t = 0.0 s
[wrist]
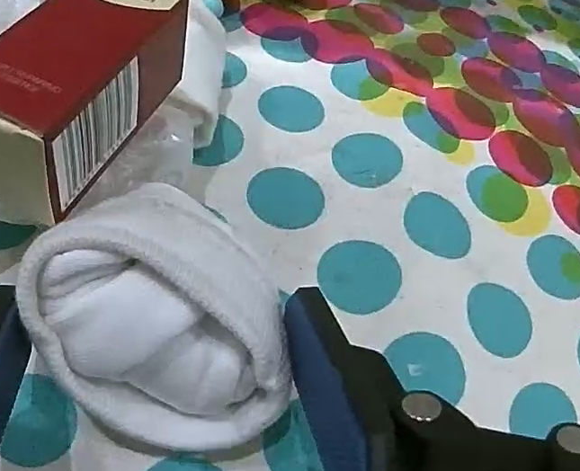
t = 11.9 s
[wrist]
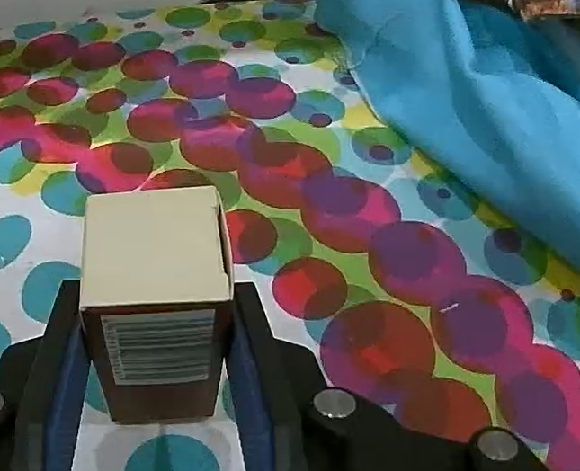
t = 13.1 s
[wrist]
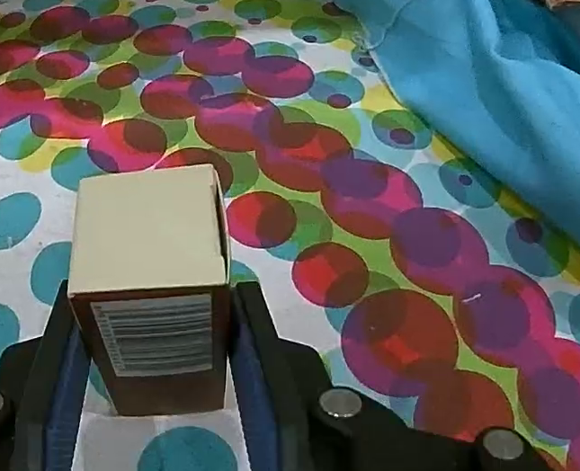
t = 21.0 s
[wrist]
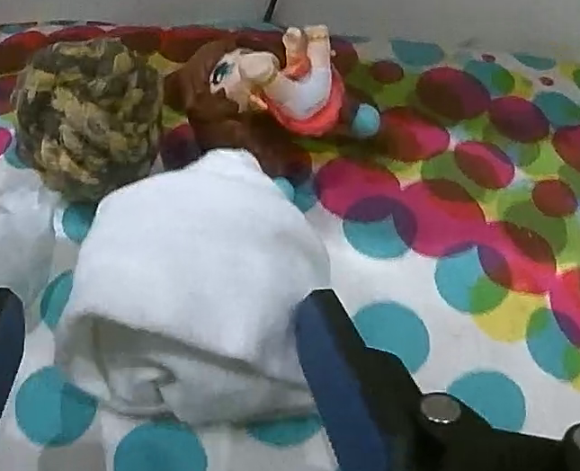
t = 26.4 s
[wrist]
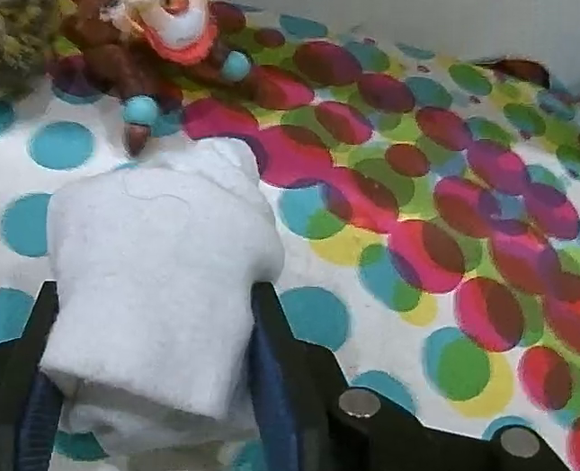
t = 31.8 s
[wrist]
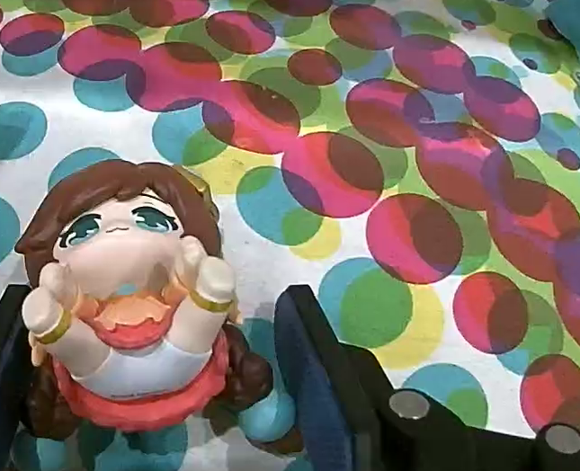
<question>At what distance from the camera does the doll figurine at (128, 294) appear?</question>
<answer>Estimated at 92 millimeters.</answer>
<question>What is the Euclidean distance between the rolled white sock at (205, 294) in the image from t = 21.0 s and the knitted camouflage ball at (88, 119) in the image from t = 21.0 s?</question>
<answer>My estimate is 66 millimeters.</answer>
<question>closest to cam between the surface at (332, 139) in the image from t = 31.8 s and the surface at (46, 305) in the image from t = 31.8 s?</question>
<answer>Should be the surface at (46, 305) in the image from t = 31.8 s.</answer>
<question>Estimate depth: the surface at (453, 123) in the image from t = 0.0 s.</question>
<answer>Looks like 205 millimeters.</answer>
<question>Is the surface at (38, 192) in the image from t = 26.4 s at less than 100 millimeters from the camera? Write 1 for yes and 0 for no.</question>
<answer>0</answer>
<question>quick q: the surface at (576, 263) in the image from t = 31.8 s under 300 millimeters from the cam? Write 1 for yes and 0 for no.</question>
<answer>1</answer>
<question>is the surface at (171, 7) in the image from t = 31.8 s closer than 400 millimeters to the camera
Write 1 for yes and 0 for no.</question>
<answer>1</answer>
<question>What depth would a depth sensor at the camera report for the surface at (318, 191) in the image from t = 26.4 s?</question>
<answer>Roughly 194 millimeters from the viewpoint.</answer>
